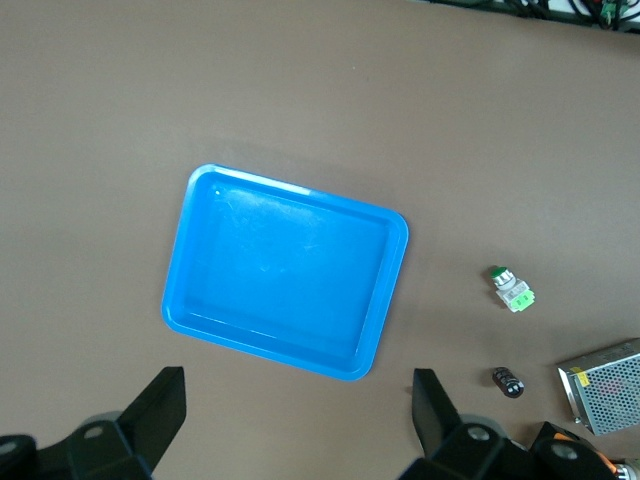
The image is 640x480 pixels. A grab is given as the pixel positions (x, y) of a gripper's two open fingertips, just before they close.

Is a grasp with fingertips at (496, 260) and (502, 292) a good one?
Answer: No

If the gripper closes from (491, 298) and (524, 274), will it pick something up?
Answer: Yes

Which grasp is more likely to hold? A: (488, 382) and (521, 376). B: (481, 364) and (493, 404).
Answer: A

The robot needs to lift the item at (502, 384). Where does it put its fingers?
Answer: [[492, 390], [518, 369]]

